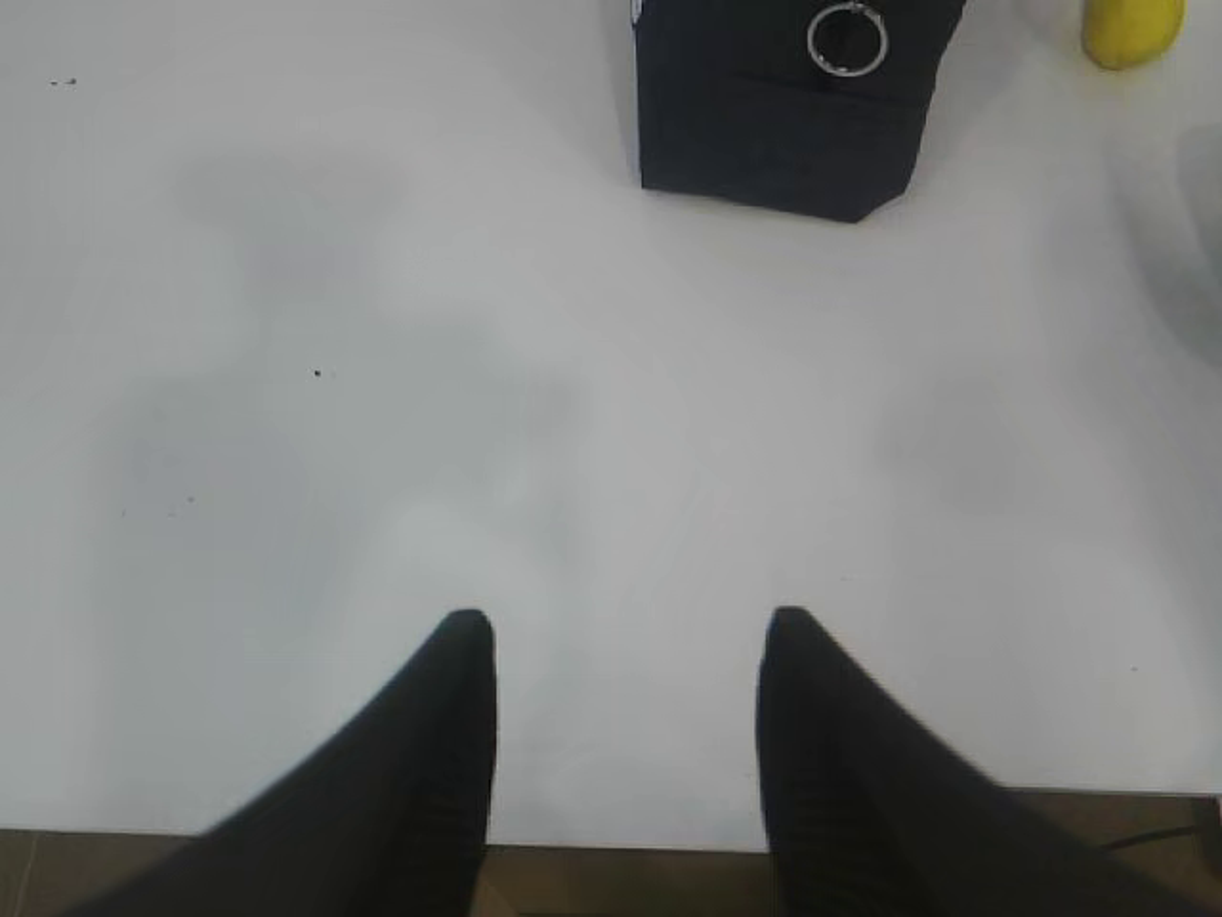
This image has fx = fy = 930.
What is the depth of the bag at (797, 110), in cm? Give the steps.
Actual span: about 9.7 cm
Edges: (640, 110), (927, 110)
Span in the image = 927 - 640 = 287 px
Distance from the camera = focal length * actual span / span in the image = 930 * 9.7 / 287 = 31.4 cm
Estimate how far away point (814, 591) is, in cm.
28.9
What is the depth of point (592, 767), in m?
0.26
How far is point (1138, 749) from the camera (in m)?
0.28
